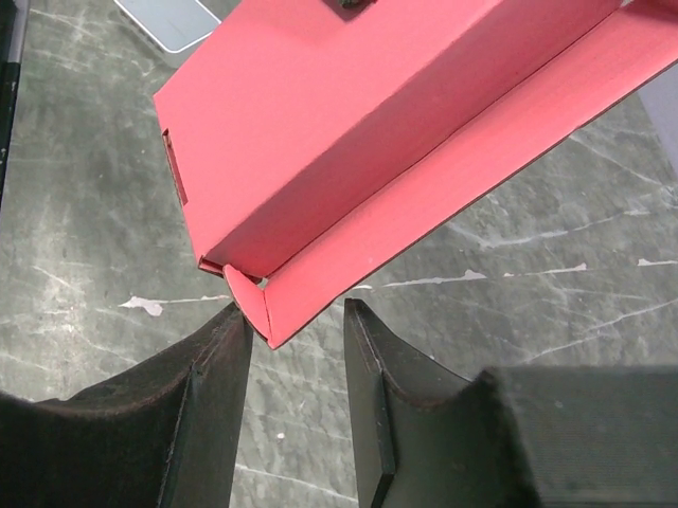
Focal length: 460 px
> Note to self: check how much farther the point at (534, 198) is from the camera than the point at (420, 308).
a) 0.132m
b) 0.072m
b) 0.072m
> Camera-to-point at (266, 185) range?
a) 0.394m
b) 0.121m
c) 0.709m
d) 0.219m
b) 0.121m
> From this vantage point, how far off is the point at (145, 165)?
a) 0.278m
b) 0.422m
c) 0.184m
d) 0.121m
b) 0.422m
